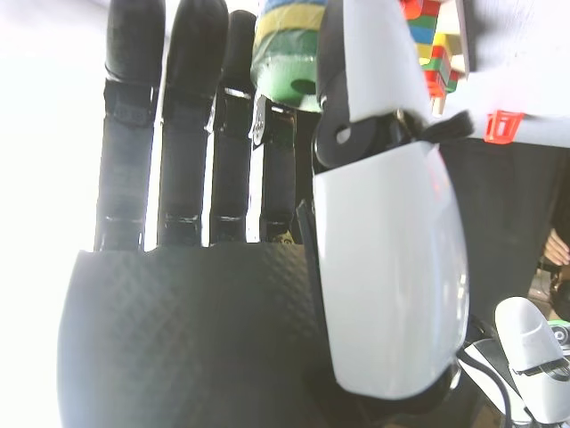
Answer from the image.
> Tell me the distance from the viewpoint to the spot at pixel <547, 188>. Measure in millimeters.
Approximately 847mm.
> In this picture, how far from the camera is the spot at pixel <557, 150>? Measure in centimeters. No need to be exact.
83cm.
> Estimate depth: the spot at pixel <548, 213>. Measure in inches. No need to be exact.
It's 34in away.
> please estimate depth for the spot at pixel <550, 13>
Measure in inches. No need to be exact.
It's about 6in away.
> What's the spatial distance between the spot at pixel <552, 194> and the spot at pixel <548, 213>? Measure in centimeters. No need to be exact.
Best guess: 6cm.
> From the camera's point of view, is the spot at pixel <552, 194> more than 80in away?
no
